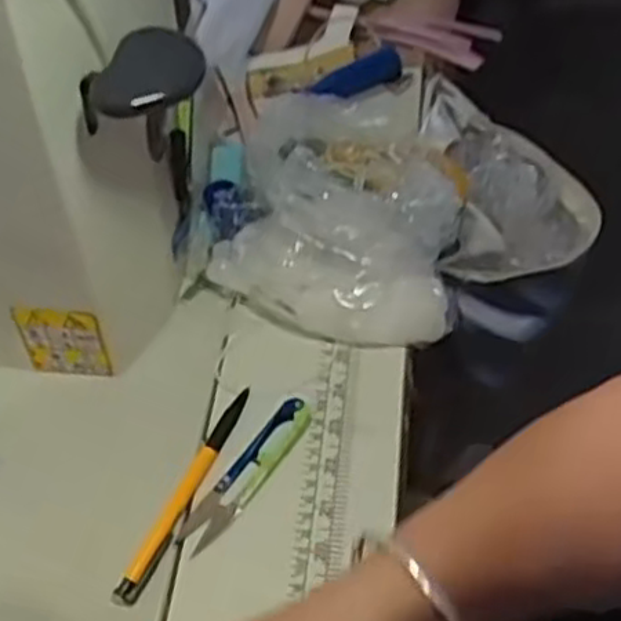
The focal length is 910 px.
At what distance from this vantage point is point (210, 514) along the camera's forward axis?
49.1 cm

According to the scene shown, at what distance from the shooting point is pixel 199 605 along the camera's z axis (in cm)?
52.1

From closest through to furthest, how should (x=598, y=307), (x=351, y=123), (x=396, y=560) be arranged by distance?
(x=396, y=560)
(x=351, y=123)
(x=598, y=307)

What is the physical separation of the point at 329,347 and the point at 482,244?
0.432 feet

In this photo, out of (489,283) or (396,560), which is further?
(489,283)

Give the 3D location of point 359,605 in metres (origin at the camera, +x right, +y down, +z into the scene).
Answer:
(0.018, 0.111, 0.338)

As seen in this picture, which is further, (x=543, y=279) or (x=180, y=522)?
(x=543, y=279)

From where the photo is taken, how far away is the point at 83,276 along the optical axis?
488mm

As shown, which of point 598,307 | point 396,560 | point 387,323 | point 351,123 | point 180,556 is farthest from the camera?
point 598,307

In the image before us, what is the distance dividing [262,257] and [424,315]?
0.347 feet

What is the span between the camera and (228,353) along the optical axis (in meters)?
0.56

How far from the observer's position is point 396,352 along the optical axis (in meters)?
0.54

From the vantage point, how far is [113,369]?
1.809 ft

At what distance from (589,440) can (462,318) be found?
23.5 cm

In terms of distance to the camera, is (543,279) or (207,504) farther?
(543,279)

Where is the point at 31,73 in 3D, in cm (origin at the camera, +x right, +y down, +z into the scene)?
(-12.0, -10.2, 39.3)

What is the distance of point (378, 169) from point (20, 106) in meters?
0.28

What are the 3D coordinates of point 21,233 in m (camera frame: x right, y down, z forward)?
(-0.148, -0.039, 0.466)

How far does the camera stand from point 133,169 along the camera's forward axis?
1.604ft

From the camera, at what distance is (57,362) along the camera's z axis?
54.4cm

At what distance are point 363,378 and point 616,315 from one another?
128.6 centimetres

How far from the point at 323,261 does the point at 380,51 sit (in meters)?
0.27

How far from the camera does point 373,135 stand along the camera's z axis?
0.60m
